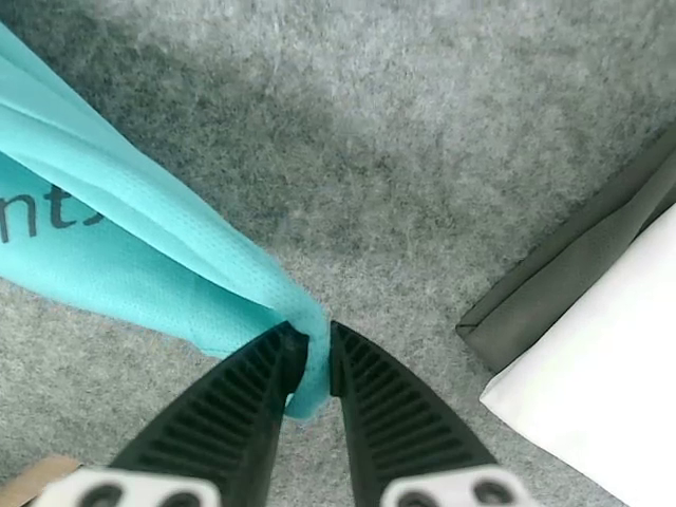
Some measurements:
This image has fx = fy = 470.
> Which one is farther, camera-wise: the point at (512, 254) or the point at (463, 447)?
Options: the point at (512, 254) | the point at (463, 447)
the point at (512, 254)
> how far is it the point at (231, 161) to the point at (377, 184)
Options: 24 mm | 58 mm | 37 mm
58 mm
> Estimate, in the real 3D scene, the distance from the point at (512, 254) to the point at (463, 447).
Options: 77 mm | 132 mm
132 mm
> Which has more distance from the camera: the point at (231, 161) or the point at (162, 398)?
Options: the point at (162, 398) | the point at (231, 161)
the point at (162, 398)
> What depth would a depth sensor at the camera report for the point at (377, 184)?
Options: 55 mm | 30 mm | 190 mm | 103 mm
190 mm
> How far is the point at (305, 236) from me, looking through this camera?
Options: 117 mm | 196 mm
196 mm
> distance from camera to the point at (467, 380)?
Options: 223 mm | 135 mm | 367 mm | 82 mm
223 mm
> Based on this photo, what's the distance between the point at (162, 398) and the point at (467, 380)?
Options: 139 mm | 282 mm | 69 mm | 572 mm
139 mm
